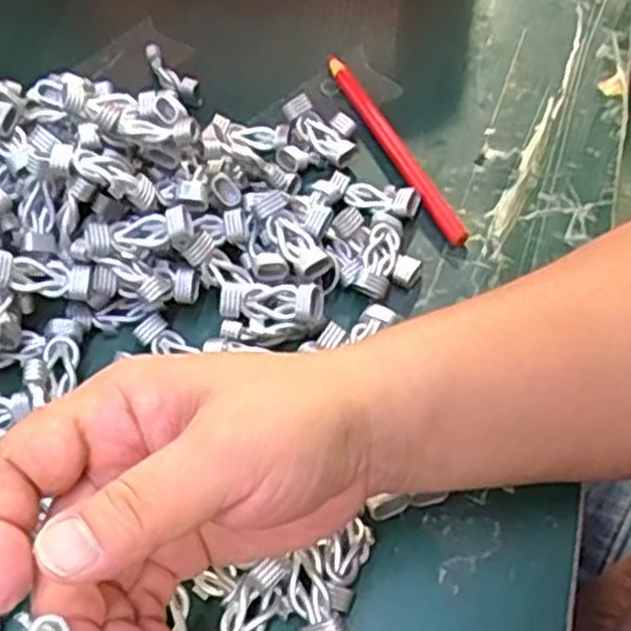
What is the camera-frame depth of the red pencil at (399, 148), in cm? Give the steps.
Opposite edges: (329, 56), (464, 246)
True size across the line of sight ≈ 11.8 cm
Apparent size = √((464 − 329)² + (246 − 56)²) = 233 px
Focal length ≈ 800 px
Distance from the camera = focal length × true size ÷ apparent size = 800 × 11.8 ÷ 233 = 40.5 cm
